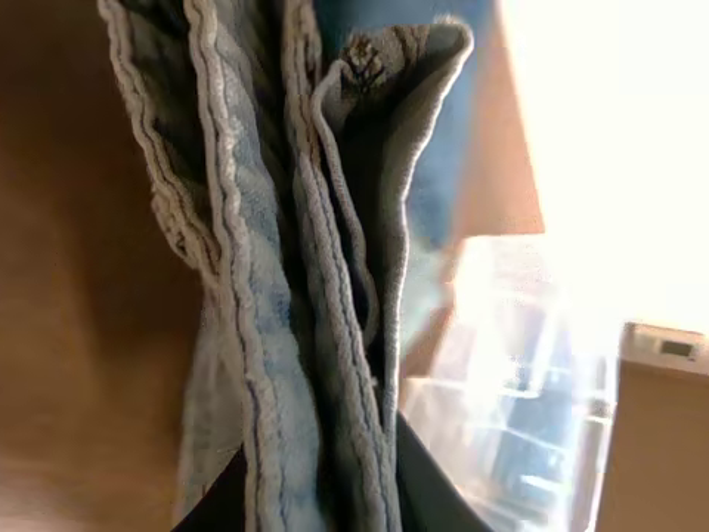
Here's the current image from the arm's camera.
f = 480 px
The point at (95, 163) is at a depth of 166 mm.
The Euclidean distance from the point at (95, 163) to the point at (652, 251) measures 871 mm.
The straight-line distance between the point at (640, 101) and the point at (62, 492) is 653 mm.
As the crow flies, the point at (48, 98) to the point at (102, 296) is 69 mm.
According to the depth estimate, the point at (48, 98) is 151 mm from the camera.
